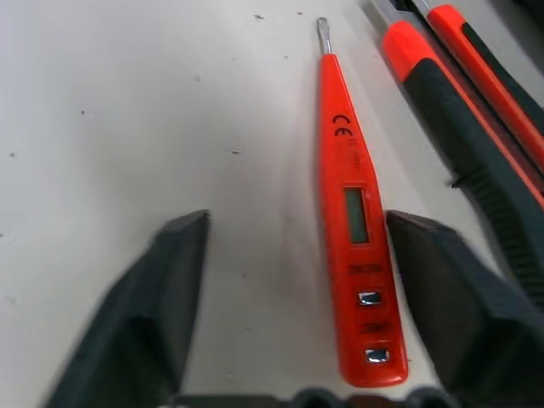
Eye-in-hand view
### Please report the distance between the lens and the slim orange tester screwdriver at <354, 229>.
It's about 0.094 m away.

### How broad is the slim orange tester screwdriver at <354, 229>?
Something like 0.016 m.

